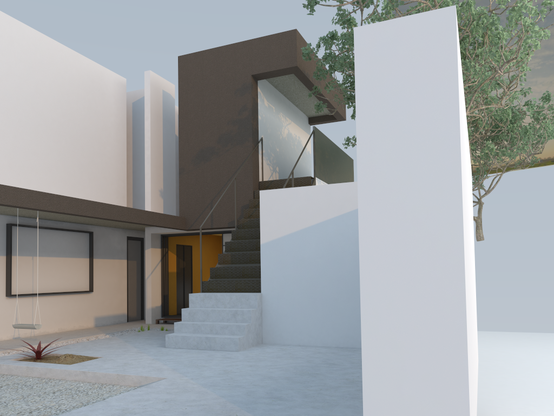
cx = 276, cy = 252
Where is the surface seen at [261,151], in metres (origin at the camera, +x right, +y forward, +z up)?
(-0.33, 9.92, 2.11)

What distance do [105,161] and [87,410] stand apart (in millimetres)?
8186

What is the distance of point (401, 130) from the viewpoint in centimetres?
231

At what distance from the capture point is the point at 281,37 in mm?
9365

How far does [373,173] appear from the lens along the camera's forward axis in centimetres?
235

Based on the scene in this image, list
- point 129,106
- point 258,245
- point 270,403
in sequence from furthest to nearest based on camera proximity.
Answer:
point 129,106 → point 258,245 → point 270,403

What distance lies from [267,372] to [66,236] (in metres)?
6.46

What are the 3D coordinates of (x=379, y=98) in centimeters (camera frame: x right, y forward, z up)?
(51, 236, 76)

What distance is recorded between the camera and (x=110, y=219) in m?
8.05

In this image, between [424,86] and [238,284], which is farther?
[238,284]

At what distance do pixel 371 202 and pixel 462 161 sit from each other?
544mm

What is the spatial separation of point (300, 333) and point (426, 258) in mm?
4649

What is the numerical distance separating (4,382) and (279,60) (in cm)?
730

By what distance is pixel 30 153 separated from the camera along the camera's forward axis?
29.3 ft

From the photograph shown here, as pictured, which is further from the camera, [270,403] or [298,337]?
[298,337]

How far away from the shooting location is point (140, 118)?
1207 centimetres

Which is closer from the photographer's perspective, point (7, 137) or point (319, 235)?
point (319, 235)

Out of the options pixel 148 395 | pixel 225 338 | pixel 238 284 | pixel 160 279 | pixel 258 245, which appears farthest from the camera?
pixel 160 279

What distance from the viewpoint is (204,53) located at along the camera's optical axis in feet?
33.0

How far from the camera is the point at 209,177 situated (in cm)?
990

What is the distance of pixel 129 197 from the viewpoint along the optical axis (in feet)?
39.8

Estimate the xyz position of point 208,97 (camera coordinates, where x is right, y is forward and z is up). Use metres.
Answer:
(-1.43, 9.98, 3.24)

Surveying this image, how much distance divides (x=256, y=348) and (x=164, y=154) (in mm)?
6525
